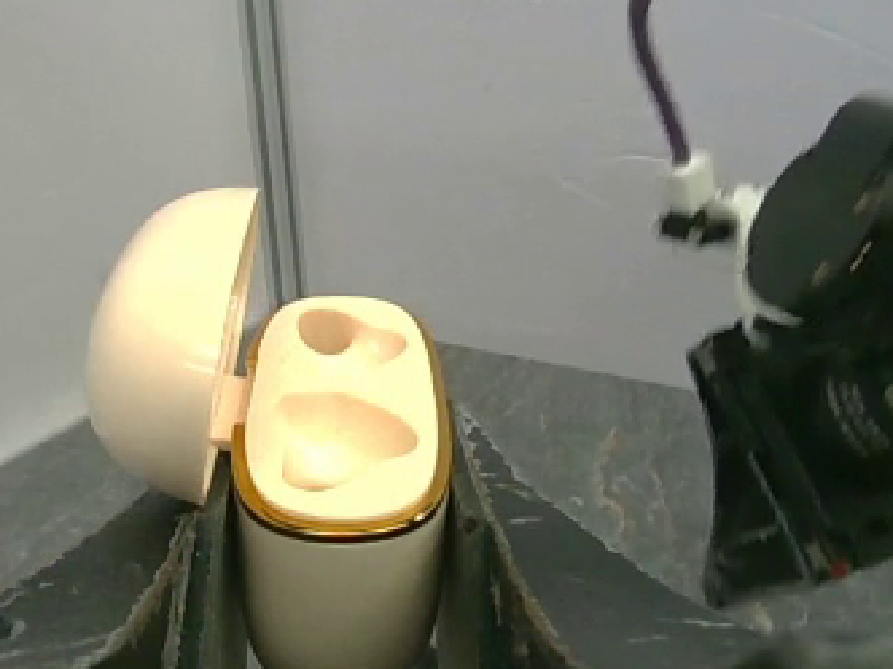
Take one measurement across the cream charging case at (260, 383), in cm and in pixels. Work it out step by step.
Actual size ≈ 5.1 cm
Endpoints: (145, 223), (432, 620)
Apparent size = √((432 - 145)² + (620 - 223)²) = 490 px
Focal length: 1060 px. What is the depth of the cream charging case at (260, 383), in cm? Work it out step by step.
Depth = focal length · actual size / apparent size = 1060 · 5.1 / 490 = 11.0 cm
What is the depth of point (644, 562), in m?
0.600
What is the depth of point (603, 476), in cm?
69.1
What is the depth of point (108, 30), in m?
0.831
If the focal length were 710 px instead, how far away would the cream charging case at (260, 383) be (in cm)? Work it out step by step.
Depth = focal length · actual size / apparent size = 710 · 5.1 / 490 = 7.4 cm
